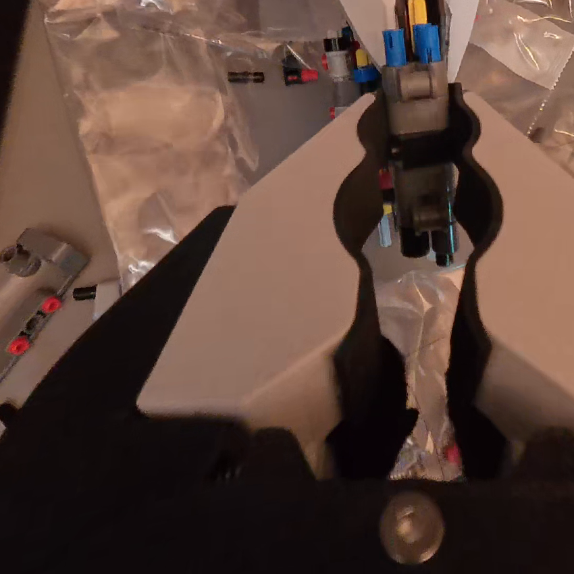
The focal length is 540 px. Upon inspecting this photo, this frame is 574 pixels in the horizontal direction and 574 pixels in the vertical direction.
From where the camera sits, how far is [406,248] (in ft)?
0.437

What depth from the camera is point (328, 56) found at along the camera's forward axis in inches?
5.85

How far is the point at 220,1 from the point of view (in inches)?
8.91

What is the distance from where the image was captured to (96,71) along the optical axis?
227mm

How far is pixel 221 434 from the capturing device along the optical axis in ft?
0.230

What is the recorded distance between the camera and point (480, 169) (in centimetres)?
9.5

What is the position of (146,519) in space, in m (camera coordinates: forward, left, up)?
(0.061, 0.011, -0.019)

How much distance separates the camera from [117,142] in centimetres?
22.9

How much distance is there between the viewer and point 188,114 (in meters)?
0.232

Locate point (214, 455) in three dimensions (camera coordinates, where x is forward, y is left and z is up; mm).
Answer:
(68, 7, -17)

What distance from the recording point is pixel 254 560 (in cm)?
5.6
